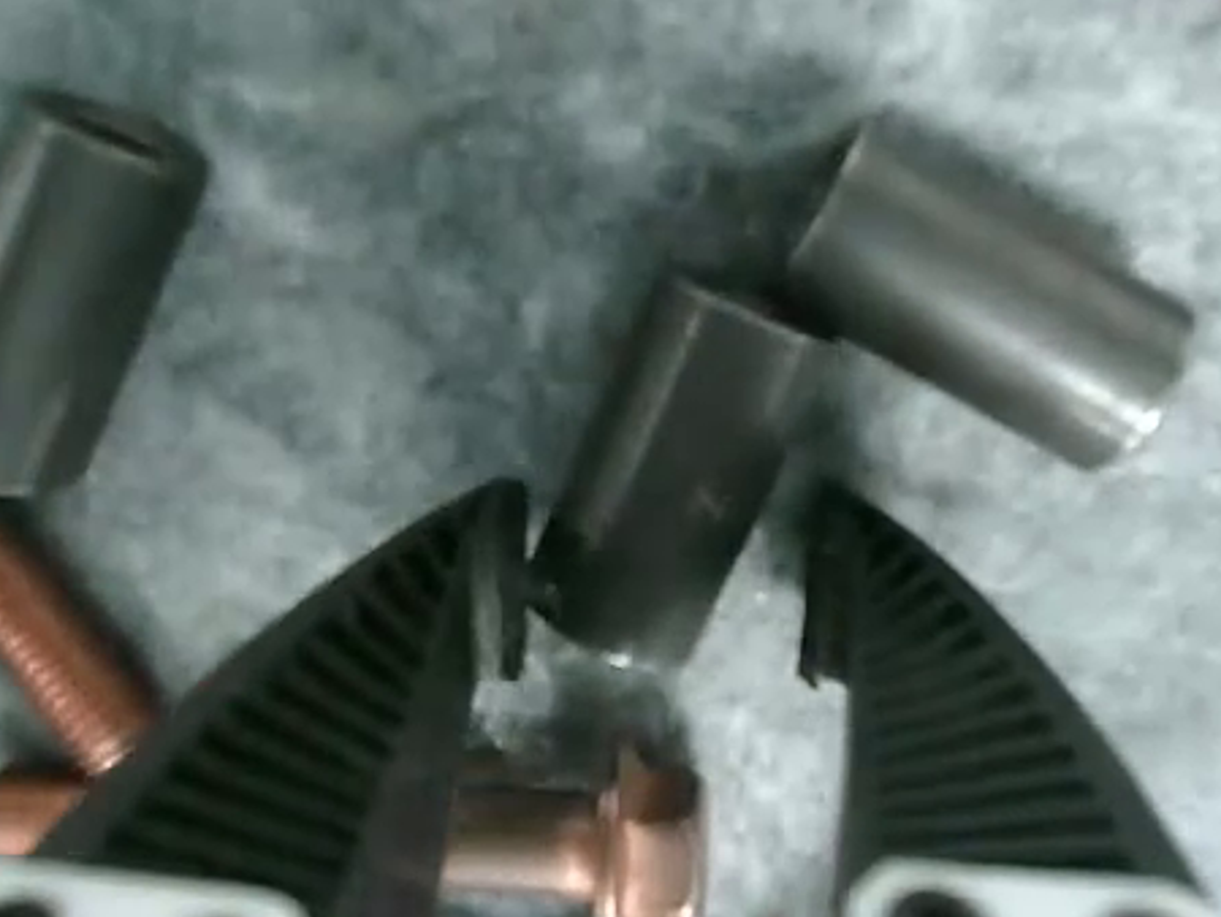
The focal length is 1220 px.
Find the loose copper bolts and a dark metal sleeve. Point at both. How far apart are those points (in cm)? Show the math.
Loose copper bolts: at (6, 619), depth ≈ 11.8 cm
Dark metal sleeve: at (676, 438), depth ≈ 10.5 cm
Difference in the image plane ≈ 6.6 cm
Depth difference = 11.8 - 10.5 = 1.3 cm
Total distance = sqrt(difference in the image plane^2 + depth difference^2) = sqrt(6.6^2 + 1.3^2) = 6.7 cm
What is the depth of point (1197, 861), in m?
0.12
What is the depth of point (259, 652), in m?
0.10
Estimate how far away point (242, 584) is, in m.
0.12
